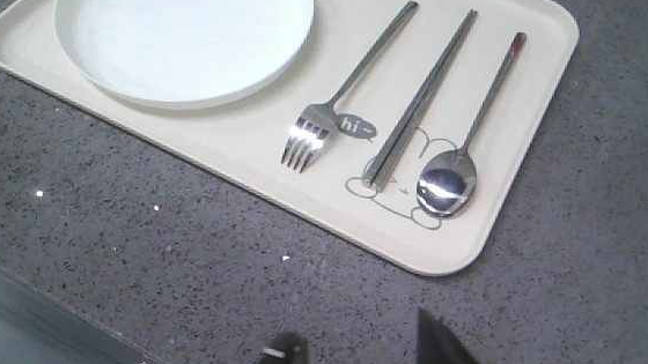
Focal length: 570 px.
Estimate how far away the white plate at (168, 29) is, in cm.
39.8
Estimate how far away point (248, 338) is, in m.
0.321
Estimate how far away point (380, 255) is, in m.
0.344
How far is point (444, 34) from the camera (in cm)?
44.5
